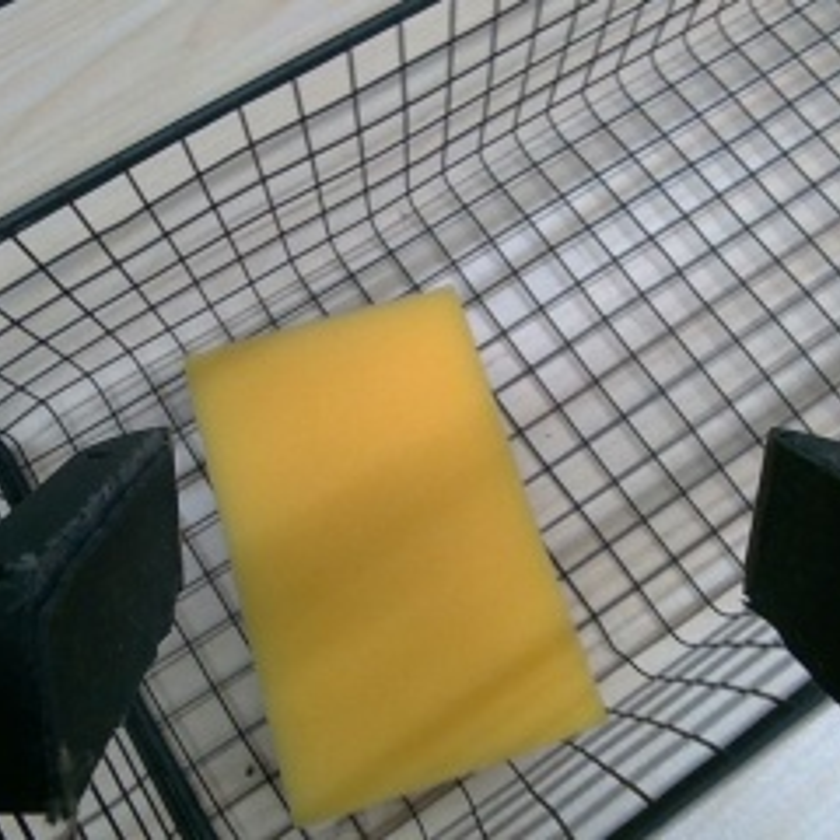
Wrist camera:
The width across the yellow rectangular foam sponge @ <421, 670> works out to 6.6cm.
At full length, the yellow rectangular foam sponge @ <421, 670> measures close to 10.2cm.
